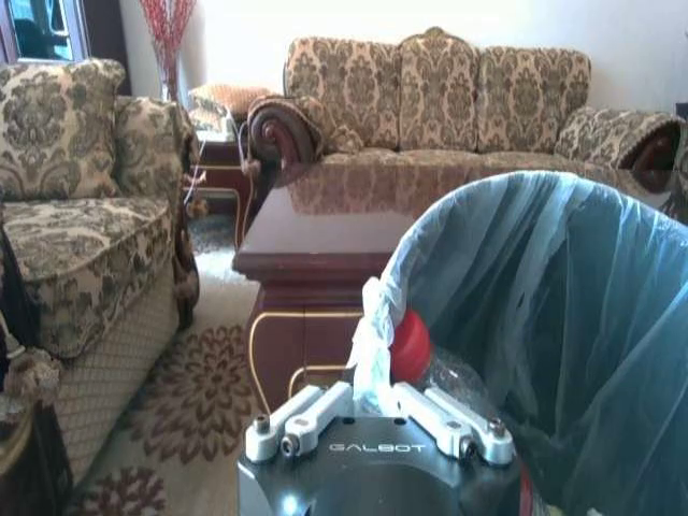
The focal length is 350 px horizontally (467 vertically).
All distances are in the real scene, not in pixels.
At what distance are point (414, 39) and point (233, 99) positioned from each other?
4.019 feet

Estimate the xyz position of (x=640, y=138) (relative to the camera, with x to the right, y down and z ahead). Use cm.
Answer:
(150.8, -48.4, 179.4)

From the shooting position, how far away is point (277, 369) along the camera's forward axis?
2.439 ft

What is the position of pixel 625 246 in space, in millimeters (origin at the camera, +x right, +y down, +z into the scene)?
(194, -8, 243)

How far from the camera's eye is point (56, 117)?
1.090m

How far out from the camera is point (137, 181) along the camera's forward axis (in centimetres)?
120.3

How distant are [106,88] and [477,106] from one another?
6.816ft

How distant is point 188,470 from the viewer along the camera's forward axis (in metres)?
0.926

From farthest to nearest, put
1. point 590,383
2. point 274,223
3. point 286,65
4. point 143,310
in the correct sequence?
point 286,65 > point 143,310 > point 274,223 > point 590,383

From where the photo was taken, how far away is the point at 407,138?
2.323m

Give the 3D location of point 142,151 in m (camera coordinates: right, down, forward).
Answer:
(-0.724, -0.293, 1.212)

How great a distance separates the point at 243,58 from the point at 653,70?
3.060 meters

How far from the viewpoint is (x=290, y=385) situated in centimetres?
75.1

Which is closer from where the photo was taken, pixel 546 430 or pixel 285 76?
pixel 546 430

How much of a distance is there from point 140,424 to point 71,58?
195.6 centimetres

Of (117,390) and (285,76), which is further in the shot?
(285,76)

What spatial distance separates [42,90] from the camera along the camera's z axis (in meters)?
1.106

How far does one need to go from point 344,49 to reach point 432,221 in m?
2.244

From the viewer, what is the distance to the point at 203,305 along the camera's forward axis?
1.609 meters

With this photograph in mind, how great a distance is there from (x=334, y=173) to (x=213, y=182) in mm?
961

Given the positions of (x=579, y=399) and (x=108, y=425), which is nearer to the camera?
(x=579, y=399)

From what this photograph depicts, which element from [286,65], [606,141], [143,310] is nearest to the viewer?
[143,310]

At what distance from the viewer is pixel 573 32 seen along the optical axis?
2.537 meters
